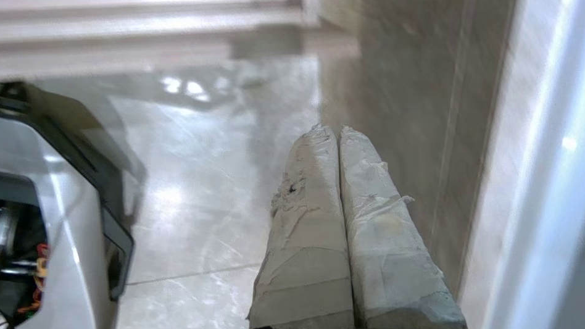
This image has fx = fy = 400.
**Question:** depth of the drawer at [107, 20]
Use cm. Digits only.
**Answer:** 49.8

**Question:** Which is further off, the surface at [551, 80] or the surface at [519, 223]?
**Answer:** surface at [519, 223]

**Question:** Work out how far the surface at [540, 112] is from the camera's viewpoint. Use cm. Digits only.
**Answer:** 29.2

